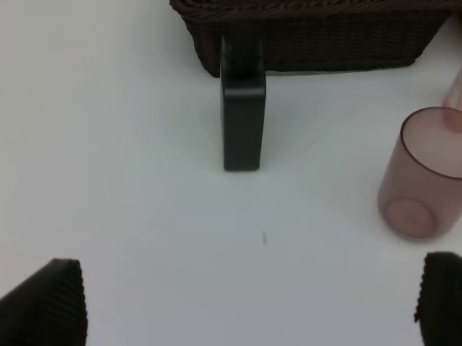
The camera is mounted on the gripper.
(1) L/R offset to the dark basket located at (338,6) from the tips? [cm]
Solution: The arm's lateral step to align the jaws with the dark basket located at (338,6) is 9.0 cm to the right.
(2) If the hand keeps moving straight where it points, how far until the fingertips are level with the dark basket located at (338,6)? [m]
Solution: The forward distance from the fingertips along the approach axis to the dark basket located at (338,6) is 0.375 m.
